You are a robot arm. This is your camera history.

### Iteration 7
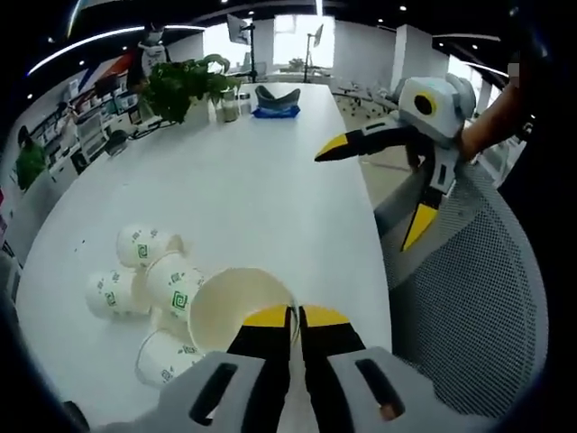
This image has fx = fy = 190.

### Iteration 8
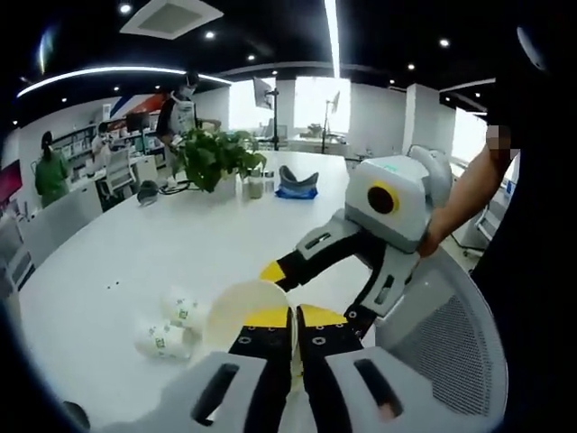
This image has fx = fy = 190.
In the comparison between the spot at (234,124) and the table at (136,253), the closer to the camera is the table at (136,253).
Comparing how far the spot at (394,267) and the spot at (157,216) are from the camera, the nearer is the spot at (394,267).
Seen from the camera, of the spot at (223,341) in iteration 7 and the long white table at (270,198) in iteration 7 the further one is the long white table at (270,198) in iteration 7.
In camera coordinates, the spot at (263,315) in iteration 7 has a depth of 9 cm.
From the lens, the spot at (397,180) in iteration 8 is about 12 cm away.
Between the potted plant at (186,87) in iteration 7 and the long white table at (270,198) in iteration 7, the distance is 51 cm.
